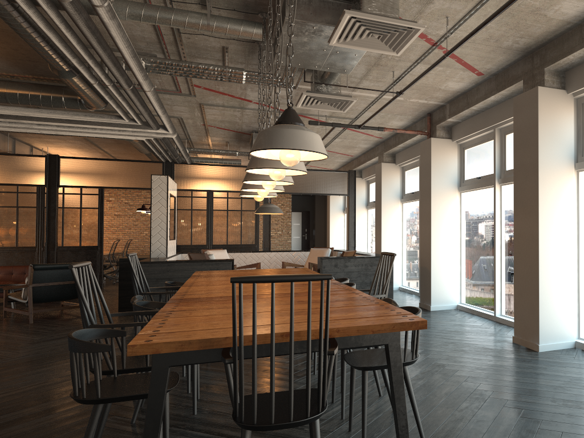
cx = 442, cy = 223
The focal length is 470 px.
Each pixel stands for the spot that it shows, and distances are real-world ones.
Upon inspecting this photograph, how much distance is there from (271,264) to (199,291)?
7.18 m

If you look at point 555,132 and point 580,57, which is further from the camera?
point 555,132

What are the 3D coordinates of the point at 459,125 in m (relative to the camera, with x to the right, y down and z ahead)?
(0.25, -1.50, 7.28)

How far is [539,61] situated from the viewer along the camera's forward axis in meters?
4.94

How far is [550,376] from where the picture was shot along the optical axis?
3.92 m

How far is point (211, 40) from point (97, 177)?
267 inches

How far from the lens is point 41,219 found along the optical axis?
32.8ft

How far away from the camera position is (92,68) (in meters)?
4.40

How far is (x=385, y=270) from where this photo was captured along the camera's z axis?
389 centimetres

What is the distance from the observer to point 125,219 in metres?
13.8

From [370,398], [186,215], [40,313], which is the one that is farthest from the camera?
[186,215]

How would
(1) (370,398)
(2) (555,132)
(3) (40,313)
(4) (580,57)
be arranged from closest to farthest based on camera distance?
(1) (370,398) → (4) (580,57) → (2) (555,132) → (3) (40,313)

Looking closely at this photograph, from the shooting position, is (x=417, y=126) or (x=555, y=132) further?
(x=417, y=126)

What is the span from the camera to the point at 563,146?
4.91 meters

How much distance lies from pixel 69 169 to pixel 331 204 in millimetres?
6846

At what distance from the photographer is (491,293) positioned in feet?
21.9

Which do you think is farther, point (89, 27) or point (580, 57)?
point (580, 57)

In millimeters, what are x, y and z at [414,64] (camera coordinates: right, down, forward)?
(-316, -1788, 5332)

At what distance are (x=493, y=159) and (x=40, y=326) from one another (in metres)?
6.34

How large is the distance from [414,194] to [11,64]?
20.0ft

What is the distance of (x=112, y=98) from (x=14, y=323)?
137 inches

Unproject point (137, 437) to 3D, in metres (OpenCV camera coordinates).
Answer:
(-1.77, 1.24, 2.76)

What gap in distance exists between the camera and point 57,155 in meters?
9.27
